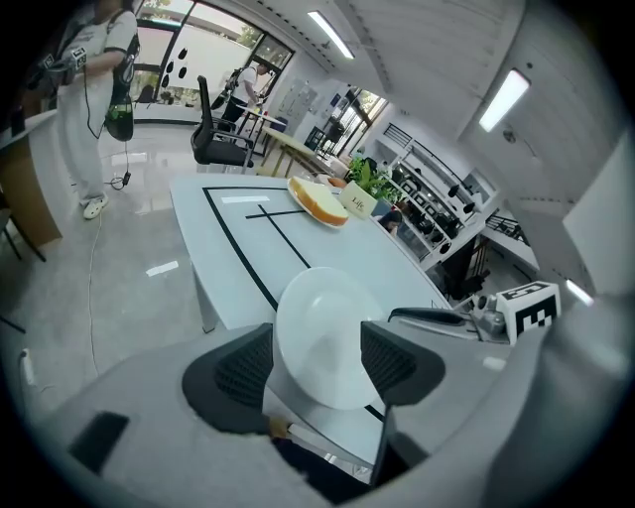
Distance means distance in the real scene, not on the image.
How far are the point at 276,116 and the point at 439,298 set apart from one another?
443.0cm

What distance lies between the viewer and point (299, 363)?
11.1 cm

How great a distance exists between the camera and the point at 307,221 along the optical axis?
11.06 inches

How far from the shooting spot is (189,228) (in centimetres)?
14.0

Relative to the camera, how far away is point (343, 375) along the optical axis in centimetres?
12.1

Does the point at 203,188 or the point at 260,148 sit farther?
the point at 260,148

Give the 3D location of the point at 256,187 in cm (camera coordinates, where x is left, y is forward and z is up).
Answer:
(11.7, 26.8, 12.2)

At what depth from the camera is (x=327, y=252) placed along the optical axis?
0.253 m

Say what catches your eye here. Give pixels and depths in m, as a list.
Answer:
- plate (322, 333): 0.145 m

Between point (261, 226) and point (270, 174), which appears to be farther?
point (270, 174)

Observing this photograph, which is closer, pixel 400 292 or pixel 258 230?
pixel 258 230

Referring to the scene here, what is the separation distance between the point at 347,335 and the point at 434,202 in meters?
3.488

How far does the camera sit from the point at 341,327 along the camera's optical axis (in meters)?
0.162

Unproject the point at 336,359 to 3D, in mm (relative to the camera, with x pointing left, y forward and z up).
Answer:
(-20, 131, -112)

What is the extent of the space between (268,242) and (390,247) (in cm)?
40.5

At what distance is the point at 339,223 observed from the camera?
0.300 meters

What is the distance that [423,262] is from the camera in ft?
9.957

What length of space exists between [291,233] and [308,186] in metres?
0.134
